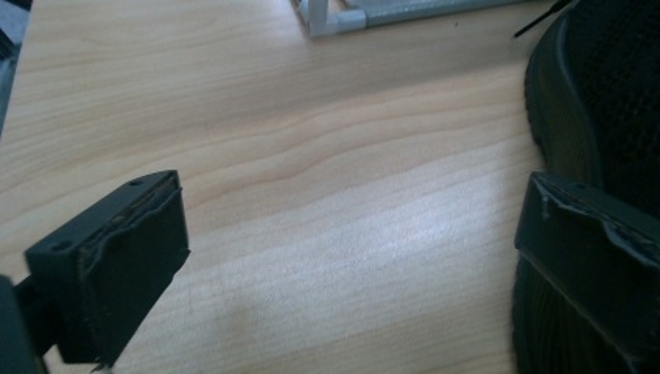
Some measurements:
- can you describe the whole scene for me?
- it's a close view of a light wood-grain surface with two dark gripper fingers reaching in from the left and right. a black shoe-like item with a textured upper sits along the right edge, partly behind one finger. at the top there's part of a pale grey frame made of thin tubes.
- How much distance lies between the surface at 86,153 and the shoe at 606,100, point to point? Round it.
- 22 cm
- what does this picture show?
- a robot gripper's two dark fingers over a light wooden surface, with what looks like a black shoe on the right and part of a grey tubular frame at the top.
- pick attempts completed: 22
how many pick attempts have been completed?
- 22 pick attempts
